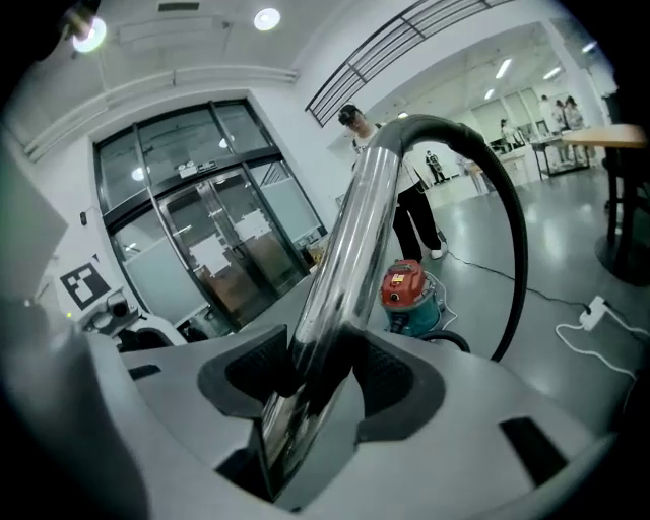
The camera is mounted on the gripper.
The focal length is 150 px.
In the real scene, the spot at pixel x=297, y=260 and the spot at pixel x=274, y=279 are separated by 0.58 m, point to point.
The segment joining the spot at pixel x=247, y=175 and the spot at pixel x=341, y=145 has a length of 2.66 m.
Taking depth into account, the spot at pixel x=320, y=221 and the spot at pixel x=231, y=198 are 1.91 m apart.
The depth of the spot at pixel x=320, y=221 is 3.46 m.
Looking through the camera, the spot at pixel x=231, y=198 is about 2.38 m away.
